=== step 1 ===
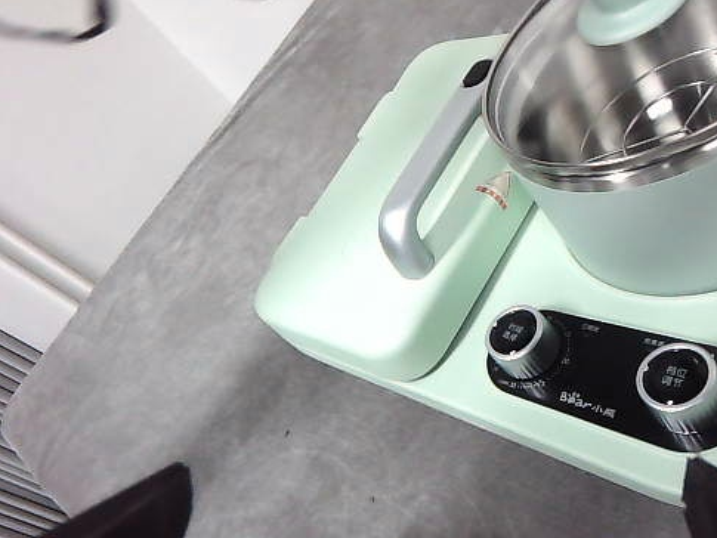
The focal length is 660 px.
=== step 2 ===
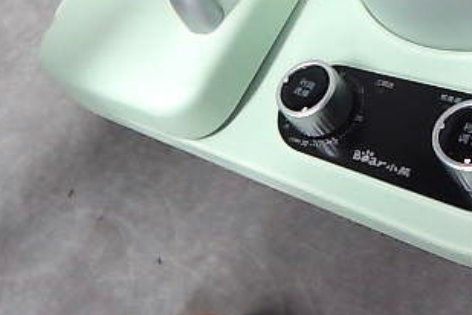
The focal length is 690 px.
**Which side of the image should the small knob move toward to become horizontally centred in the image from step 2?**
Left

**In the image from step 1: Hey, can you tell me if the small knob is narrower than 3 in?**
Yes

